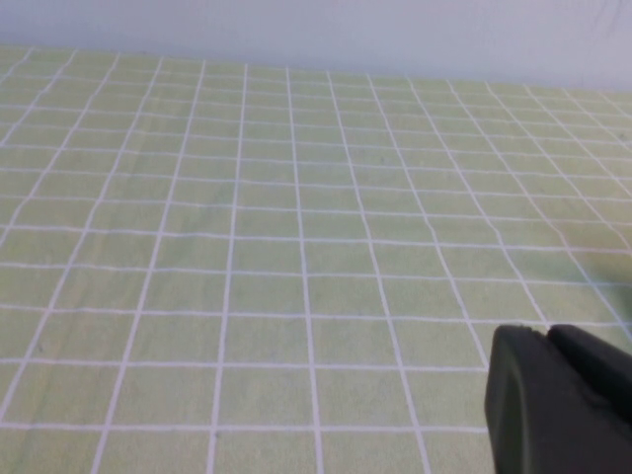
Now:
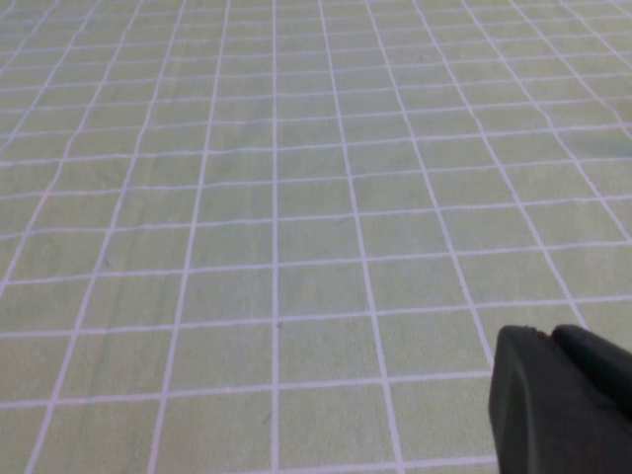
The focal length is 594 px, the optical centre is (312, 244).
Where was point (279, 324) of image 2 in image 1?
[218, 433]
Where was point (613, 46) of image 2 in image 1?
[561, 169]
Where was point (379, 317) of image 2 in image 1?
[323, 434]
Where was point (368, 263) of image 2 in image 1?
[316, 370]
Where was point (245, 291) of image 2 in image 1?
[185, 392]
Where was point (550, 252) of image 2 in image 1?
hidden
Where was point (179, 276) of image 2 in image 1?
[116, 369]
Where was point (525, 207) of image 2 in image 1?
[473, 325]
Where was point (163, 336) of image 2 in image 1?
[91, 437]
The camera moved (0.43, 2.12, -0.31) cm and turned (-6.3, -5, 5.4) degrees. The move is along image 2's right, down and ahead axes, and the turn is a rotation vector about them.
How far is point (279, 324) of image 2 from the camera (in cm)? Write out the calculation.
Same point in image 1: (218, 433)
Lens distortion: small
Corrected for the turn = (218, 433) rotated by (6.3, 5, -5.4) degrees = (287, 367)
Parallax in y = 367 - 324 = 43 px
Pixels from centre = 367 - 244 = 123 px
Depth = (focal length * move down - pixels from centre * move ahead) / parallax = (594 * 2.12 - 123 * (-0.31)) / 43 = (1259.28 - (-38.13)) / 43 = 1297.41 / 43 = 30.2 cm
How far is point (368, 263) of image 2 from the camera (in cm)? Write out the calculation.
Same point in image 1: (316, 370)
Lens distortion: small
Corrected for the turn = (316, 370) rotated by (6.3, 5, -5.4) degrees = (376, 300)
Parallax in y = 300 - 263 = 37 px
Pixels from centre = 300 - 244 = 56 px
Depth = (focal length * move down - pixels from centre * move ahead) / parallax = (594 * 2.12 - 56 * (-0.31)) / 37 = (1259.28 - (-17.36)) / 37 = 1276.64 / 37 = 34.5 cm
